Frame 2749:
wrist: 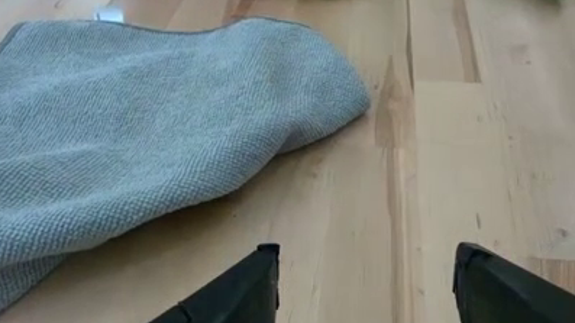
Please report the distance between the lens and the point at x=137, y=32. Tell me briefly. Around 32.8 centimeters.
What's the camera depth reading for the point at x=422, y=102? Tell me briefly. Maybe 27.8 centimeters.
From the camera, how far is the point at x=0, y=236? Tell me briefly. Its depth is about 18.7 centimeters.
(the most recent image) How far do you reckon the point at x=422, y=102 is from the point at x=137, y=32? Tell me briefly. Best guess: 19.5 centimeters.
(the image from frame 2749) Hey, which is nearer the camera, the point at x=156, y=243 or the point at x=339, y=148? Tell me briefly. The point at x=156, y=243 is the nearer one.
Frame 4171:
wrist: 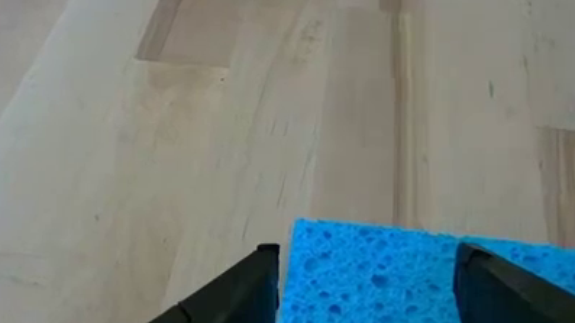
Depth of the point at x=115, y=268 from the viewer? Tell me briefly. 16.1 centimeters.
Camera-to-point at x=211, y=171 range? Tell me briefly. Maybe 18.1 centimeters.
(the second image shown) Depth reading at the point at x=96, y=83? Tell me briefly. Depth: 20.8 centimeters.
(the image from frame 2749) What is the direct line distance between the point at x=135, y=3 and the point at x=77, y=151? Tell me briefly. I'd say 18.3 centimeters.
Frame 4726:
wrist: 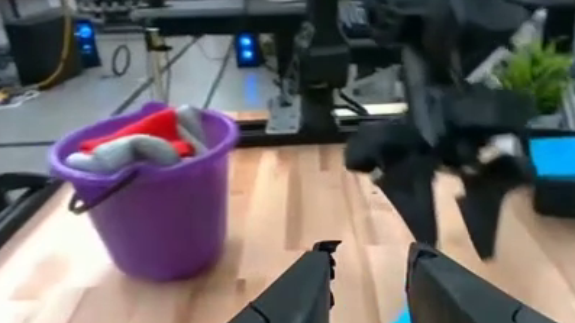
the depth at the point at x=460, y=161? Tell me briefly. That's 40.0 centimeters.
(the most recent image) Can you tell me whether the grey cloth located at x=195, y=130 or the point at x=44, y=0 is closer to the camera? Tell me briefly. The grey cloth located at x=195, y=130 is closest.
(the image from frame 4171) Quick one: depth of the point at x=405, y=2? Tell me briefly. Approximately 23.0 centimeters.
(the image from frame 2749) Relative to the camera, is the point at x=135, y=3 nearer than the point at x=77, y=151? no
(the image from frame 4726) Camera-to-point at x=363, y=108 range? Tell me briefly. It's 78.5 centimeters away.
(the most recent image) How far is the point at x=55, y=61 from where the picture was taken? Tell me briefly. Close to 401.7 centimeters.
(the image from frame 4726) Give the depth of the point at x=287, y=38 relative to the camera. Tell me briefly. It's about 113.1 centimeters away.
